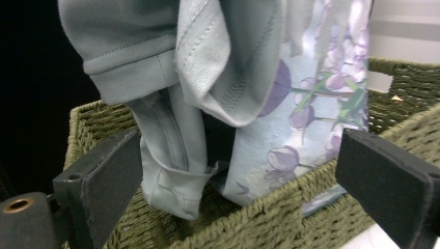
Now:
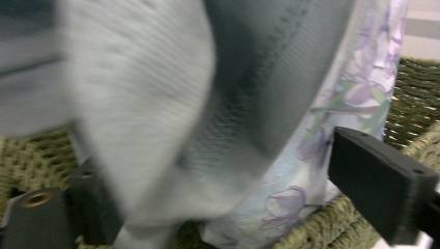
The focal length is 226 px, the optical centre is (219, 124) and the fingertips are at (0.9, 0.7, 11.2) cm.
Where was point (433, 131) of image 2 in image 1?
[410, 119]
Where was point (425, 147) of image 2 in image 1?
[402, 131]
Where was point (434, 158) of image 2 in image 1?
[420, 145]
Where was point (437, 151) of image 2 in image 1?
[419, 138]
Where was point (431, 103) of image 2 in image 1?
[431, 103]
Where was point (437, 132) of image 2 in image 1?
[413, 120]
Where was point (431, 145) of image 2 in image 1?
[410, 131]
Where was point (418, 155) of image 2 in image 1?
[395, 136]
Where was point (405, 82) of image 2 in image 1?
[408, 84]
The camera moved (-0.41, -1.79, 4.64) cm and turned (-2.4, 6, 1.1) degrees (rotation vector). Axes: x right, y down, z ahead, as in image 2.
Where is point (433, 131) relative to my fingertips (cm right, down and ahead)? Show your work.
Match in image 1: (410, 119)
Lens distortion: small
With the camera's turn undone = (410, 119) rotated by (2.4, -6, -1.1) degrees = (373, 107)
Shift in x = 373 − 433 = -60 px
Pixels from centre = 373 − 219 = 154 px
Depth = (focal length × move right − pixels from centre × move ahead) / shift = (226 × (-0.41) − 154 × 4.64) / (-60) = (-92.66 − 714.56) / (-60) = -807.22 / (-60) = 13.5 cm
Right of the camera = (x − centre x) × depth / focal length = (433 − 219) × 13.5 / 226 = 12.8 cm
Down from the camera = (y − centre y) × depth / focal length = (131 − 124) × 13.5 / 226 = 0.4 cm
From the fingertips = (right, down, depth) − fingertips = (12.8, 0.4, 13.5) − (0.9, 0.7, 11.2) = (11.9, -0.3, 2.3) cm
Between the fingers? no
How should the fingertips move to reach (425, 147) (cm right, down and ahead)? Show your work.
Match in image 1: (402, 131)
Lens distortion: small
With the camera's turn undone = (402, 131) rotated by (2.4, -6, -1.1) degrees = (366, 118)
Shift in x = 366 − 425 = -59 px
Pixels from centre = 366 − 219 = 147 px
Depth = (focal length × move right − pixels from centre × move ahead) / shift = (226 × (-0.41) − 147 × 4.64) / (-59) = (-92.66 − 682.08) / (-59) = -774.74 / (-59) = 13.1 cm
Right of the camera ≈ 12.1 cm
Down from the camera ≈ 1.4 cm
From the fingertips = (right, down, depth) − fingertips = (12.1, 1.4, 13.1) − (0.9, 0.7, 11.2) = (11.2, 0.7, 1.9) cm
Between the fingers? no
